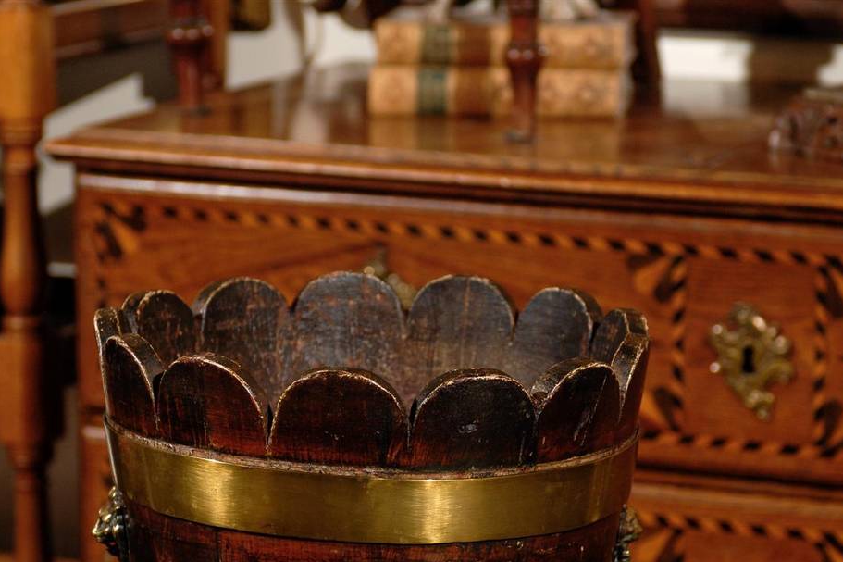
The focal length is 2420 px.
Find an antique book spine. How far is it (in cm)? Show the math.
Location: (494, 93)
Opposite edges: (368, 90), (629, 93)
Span in the image = √((629 − 368)² + (93 − 90)²) = 261 px
Physical span ≈ 22.0 cm
Distance from the camera = focal length × physical span / span in the image = 2420 × 22.0 / 261 = 204.0 cm
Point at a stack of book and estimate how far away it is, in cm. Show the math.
Location: (482, 68)
Opposite edges: (371, 71), (632, 62)
Span in the image = √((632 − 371)² + (71 − 62)²) = 261 px
Physical span ≈ 21.9 cm
Distance from the camera = focal length × physical span / span in the image = 2420 × 21.9 / 261 = 203.1 cm
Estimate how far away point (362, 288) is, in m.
1.149
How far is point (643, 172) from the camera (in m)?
1.755
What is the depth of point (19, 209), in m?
2.065
